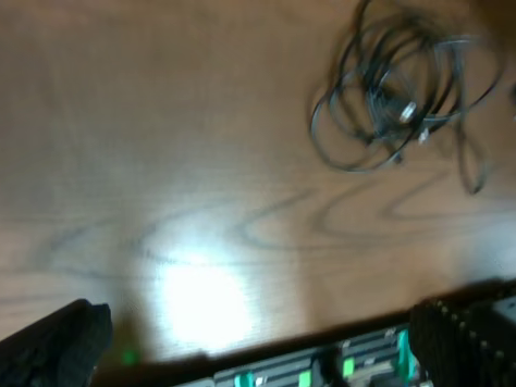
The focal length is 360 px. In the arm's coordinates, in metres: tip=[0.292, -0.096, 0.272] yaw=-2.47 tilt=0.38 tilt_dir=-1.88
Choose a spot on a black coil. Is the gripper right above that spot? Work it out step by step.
Black coil: pixel (406, 36)
Where the gripper would land: (174, 161)
Error right in the picture ≈ 0.259 m
Error up in the picture ≈ 0.135 m
Picture right, in the arm's axes = (cos(yaw), sin(yaw)) = (cos(-2.47), sin(-2.47)) = (-0.783, -0.622)
Picture up, in the arm's axes = (-sin(yaw), cos(yaw)) = (0.622, -0.783)
Move = error right × picture right + error up × picture up = 0.259 × (-0.783, -0.622) + 0.135 × (0.622, -0.783) = (-0.119, -0.267) m
Goal = tip + move = (0.292, -0.096) + (-0.119, -0.267) = (0.173, -0.363) m
Length of the move = √((-0.119)² + (-0.267)²) = 0.292 m
Lined up (within 0.02 m)? 0.292 ≥ 0.02, so no
